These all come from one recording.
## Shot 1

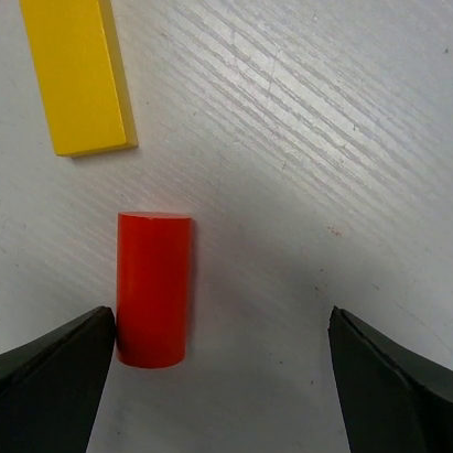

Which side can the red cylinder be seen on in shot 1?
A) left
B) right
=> A) left
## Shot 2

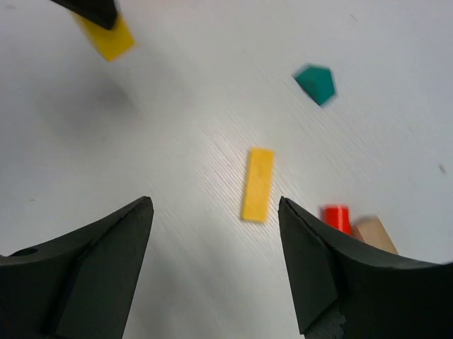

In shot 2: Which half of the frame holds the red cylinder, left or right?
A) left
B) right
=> B) right
